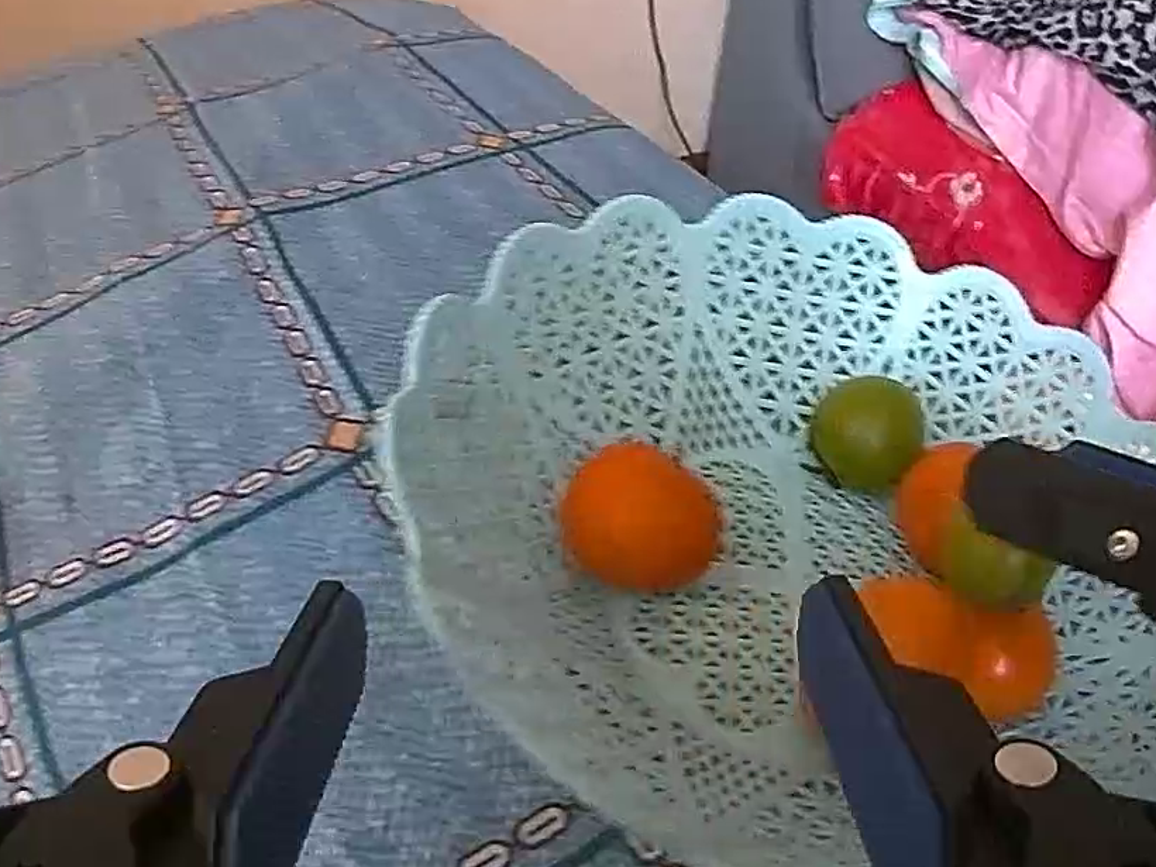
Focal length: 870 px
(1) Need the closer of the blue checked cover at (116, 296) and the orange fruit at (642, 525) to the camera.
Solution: the orange fruit
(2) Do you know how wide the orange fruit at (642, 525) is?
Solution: 1.5 inches
